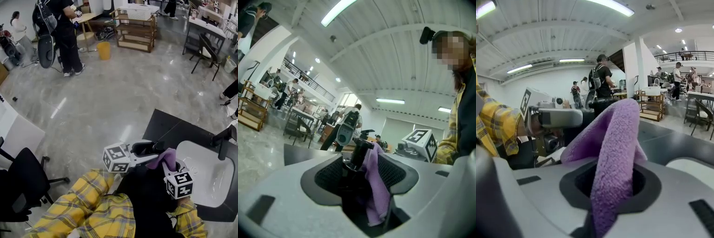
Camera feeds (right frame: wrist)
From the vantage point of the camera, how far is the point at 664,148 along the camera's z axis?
141mm

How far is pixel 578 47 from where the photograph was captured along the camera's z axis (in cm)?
266.9

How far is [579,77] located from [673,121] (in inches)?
201.52

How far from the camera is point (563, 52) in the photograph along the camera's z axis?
8.960 feet

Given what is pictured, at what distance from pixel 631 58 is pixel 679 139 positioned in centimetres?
388.6

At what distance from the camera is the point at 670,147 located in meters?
0.136

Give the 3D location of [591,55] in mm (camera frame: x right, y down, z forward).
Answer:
(-283, -3062, 3200)

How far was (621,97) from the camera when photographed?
10.435ft

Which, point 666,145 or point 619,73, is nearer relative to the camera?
point 666,145

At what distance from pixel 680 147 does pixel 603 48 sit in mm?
4420

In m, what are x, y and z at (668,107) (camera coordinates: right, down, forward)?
(2.158, -0.338, 1.677)

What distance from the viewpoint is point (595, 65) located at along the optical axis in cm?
450.0

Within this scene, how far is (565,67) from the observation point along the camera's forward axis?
4169 millimetres

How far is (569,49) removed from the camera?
2743 mm

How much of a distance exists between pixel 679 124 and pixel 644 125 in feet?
6.417

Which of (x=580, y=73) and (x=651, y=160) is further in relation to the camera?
(x=580, y=73)

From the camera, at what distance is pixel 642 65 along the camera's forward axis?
1854 millimetres

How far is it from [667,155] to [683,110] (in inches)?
98.49

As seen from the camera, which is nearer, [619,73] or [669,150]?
[669,150]

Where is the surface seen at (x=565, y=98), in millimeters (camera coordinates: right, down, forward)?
(-1872, -1249, 4744)

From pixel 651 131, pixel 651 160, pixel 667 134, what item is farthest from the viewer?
pixel 651 131

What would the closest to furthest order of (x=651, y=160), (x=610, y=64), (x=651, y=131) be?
(x=651, y=160)
(x=651, y=131)
(x=610, y=64)

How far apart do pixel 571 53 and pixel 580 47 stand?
0.545m
